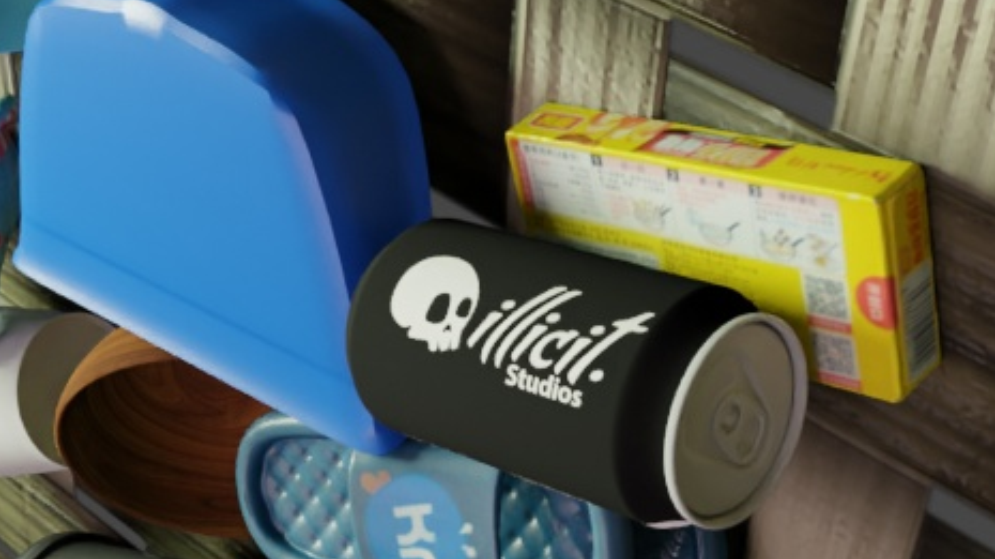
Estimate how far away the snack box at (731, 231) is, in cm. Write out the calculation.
Edges: (512, 207), (936, 280)
True size ≈ 14.4 cm
Size in pixels = √((936 − 512)² + (280 − 207)²) = 430 px
Focal length ≈ 1960 px
Depth = focal length × true size ÷ size in pixels = 1960 × 14.4 ÷ 430 = 65.6 cm
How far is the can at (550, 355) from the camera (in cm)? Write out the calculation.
Edges: (355, 288), (794, 448)
True size ≈ 15.8 cm
Size in pixels = √((794 − 355)² + (448 − 288)²) = 467 px
Depth = focal length × true size ÷ size in pixels = 1960 × 15.8 ÷ 467 = 66.3 cm
